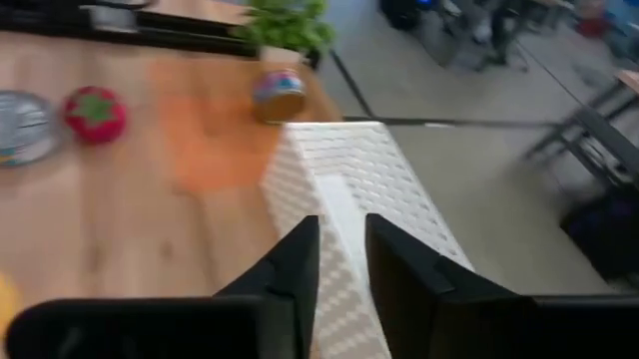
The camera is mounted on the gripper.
Q: Would the strawberry at pixel [94, 108] make it through a 4 cm-wide passage? Return a boolean.
A: False
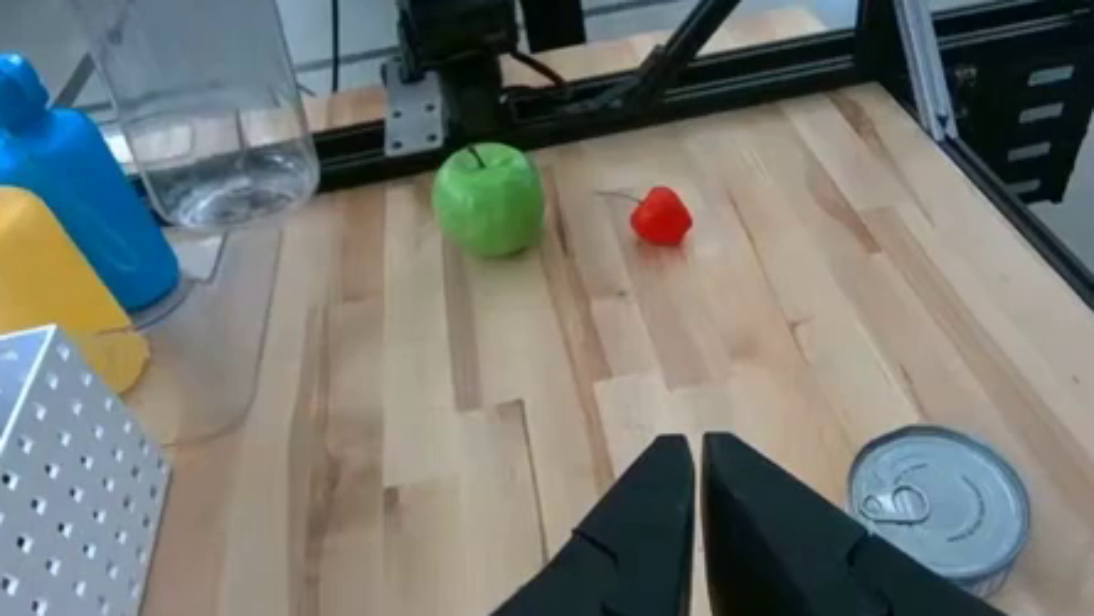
Q: Would the apple at pixel [489, 183] make it through a 4 cm-wide passage? Return a boolean.
A: False
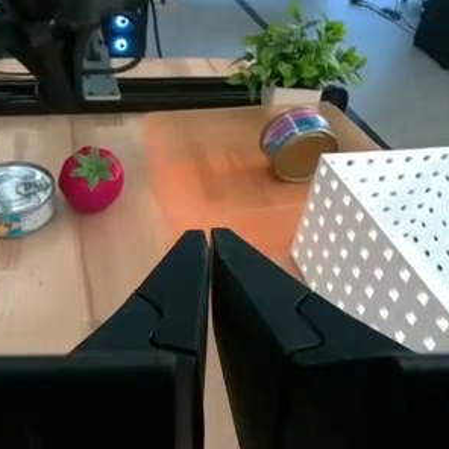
Q: Would the red tomato at pixel [90, 175] make it through a 4 cm-wide passage? Return a boolean.
A: False
